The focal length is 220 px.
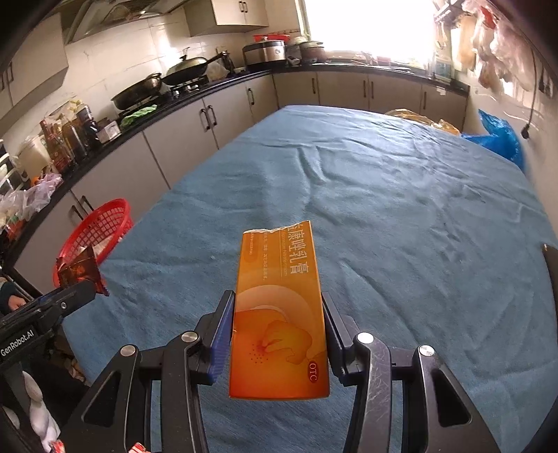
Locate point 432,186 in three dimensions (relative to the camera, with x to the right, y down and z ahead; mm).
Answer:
(213, -73, 226)

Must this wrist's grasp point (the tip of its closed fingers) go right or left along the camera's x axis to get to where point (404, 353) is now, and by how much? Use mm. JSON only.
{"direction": "right", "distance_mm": 50}

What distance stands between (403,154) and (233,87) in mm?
1189

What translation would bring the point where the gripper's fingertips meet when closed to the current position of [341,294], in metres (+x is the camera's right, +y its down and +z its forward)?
(0.051, 0.006, 0.029)

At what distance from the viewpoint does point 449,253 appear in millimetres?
159

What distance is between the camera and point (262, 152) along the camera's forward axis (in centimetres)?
33.3

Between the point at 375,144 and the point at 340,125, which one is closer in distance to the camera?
the point at 375,144

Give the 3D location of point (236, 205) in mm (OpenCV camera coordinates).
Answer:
(-45, -42, 248)

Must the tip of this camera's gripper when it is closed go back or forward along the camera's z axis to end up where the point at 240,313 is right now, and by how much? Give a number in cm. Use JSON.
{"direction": "back", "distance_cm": 3.0}

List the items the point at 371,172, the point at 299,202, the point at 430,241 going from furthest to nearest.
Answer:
the point at 371,172
the point at 299,202
the point at 430,241

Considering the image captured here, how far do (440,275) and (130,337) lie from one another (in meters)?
0.290

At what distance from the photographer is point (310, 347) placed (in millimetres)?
83

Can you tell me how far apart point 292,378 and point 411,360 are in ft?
0.159

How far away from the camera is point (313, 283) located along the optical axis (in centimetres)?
10.3

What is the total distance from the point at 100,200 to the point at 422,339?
3.200 feet

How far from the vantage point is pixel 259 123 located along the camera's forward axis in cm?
43.8

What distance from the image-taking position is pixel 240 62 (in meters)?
1.338

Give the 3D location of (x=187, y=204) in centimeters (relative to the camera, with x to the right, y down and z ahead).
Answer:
(-11.6, -4.8, 26.5)

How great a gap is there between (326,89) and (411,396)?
166.8 cm

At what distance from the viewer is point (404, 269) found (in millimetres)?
161

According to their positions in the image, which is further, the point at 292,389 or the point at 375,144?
the point at 375,144

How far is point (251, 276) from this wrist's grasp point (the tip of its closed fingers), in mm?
27

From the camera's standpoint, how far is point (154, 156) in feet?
2.622

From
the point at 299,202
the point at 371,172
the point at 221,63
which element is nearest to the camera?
the point at 299,202

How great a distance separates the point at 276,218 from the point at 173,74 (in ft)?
4.422

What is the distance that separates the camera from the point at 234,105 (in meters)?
1.116

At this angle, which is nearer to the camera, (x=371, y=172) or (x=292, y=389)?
(x=292, y=389)
